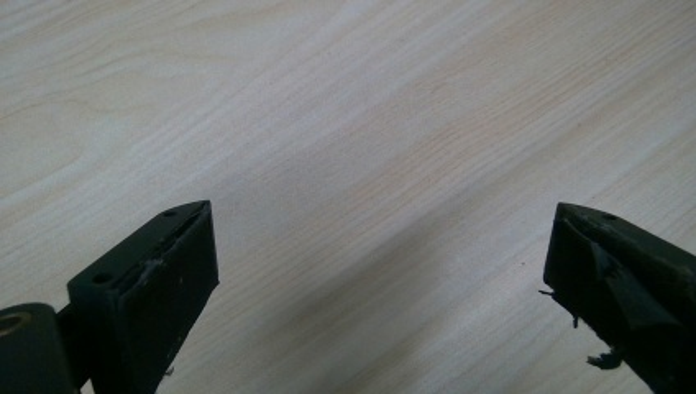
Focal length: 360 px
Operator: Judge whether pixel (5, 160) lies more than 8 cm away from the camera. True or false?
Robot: true
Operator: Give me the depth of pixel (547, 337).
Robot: 13.3 cm
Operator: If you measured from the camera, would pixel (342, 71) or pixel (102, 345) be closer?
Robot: pixel (102, 345)
